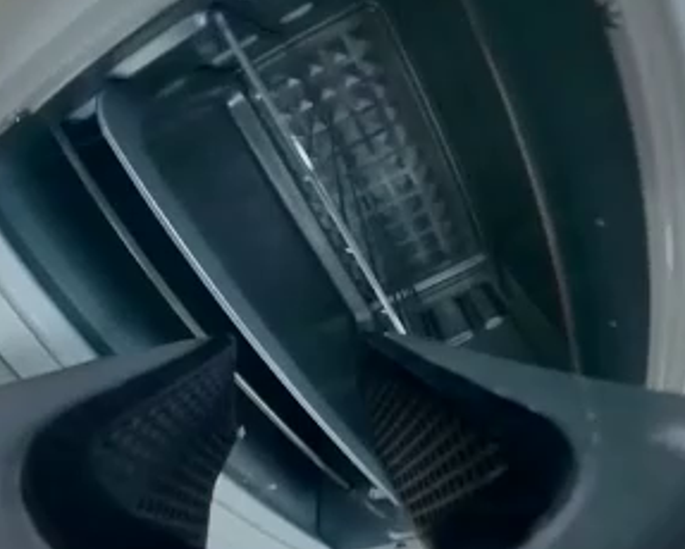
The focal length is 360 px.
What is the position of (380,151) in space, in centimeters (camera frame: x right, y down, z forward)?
(3.7, -11.2, 32.1)

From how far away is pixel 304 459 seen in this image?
0.254 m

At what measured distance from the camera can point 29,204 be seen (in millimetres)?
114

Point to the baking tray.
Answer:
(196,199)

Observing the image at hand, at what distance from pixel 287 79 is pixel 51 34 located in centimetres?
25.0

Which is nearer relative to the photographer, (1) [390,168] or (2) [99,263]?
(2) [99,263]

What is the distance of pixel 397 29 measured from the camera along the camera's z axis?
261mm

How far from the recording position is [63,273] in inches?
4.91

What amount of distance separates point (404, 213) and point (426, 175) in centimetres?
4.3

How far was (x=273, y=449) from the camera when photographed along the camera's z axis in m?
0.232

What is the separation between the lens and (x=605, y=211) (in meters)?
0.128

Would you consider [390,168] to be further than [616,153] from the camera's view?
Yes

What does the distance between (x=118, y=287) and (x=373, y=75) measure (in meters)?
0.262

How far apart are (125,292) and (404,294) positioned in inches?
11.46

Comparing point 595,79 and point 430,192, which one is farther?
point 430,192

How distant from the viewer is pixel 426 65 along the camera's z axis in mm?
263

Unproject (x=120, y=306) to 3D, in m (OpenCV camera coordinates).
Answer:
(-0.098, 0.019, 0.149)

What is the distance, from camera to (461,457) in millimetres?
67

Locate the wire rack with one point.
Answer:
[375,163]
